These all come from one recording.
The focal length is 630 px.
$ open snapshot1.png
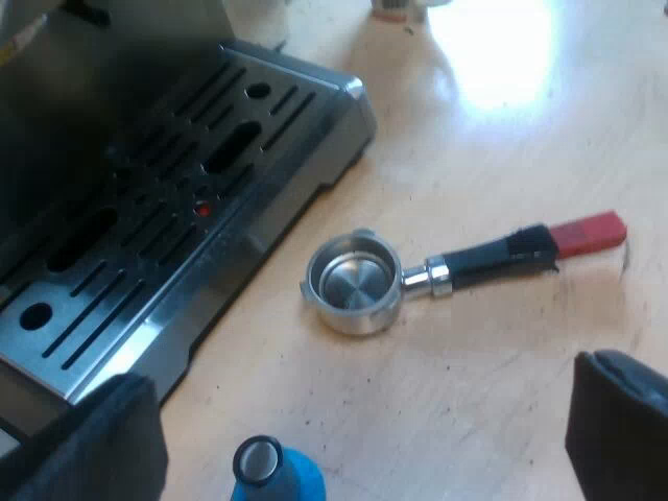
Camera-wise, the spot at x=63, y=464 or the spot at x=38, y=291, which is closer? In the comparison between the spot at x=63, y=464 and the spot at x=38, y=291, the closer to the camera is the spot at x=63, y=464.
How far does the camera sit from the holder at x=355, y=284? The distance between the lens and the holder at x=355, y=284 is 0.405 meters.
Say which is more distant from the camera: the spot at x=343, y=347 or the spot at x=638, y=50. Of the two, the spot at x=343, y=347 and the spot at x=638, y=50, the farther is the spot at x=638, y=50.
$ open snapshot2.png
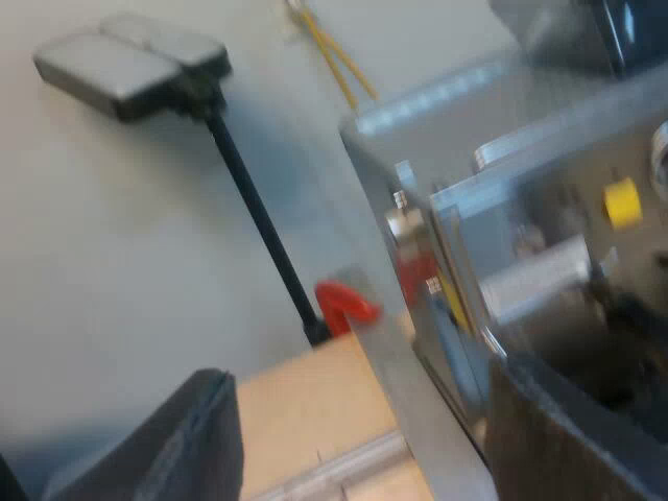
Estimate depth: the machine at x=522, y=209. From where the picture was taken, the machine at x=522, y=209 is about 0.366 meters away.
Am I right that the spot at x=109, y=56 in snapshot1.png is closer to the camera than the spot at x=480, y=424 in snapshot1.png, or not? no
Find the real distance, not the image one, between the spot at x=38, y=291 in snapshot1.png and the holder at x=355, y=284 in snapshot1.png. The holder at x=355, y=284 in snapshot1.png lies at a distance from the spot at x=38, y=291 in snapshot1.png of about 0.189 meters.
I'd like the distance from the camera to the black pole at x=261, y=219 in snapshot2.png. Seen from the camera, the black pole at x=261, y=219 in snapshot2.png lies at a depth of 0.986 meters.
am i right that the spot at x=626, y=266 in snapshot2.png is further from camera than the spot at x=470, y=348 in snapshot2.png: no
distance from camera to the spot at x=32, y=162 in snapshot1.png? The camera's distance to the spot at x=32, y=162 in snapshot1.png comes out to 0.403 meters.
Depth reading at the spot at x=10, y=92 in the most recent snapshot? Relative to the camera, the spot at x=10, y=92 in the most recent snapshot sits at a depth of 1.023 meters.
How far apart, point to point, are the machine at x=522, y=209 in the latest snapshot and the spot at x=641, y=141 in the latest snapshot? In the real scene, the machine at x=522, y=209 in the latest snapshot and the spot at x=641, y=141 in the latest snapshot are separated by 0.078 meters, point to point.
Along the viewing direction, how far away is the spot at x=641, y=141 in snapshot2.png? The scene depth at the spot at x=641, y=141 in snapshot2.png is 0.367 meters.
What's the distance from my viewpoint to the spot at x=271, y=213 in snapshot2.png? The scene depth at the spot at x=271, y=213 in snapshot2.png is 1.211 meters.
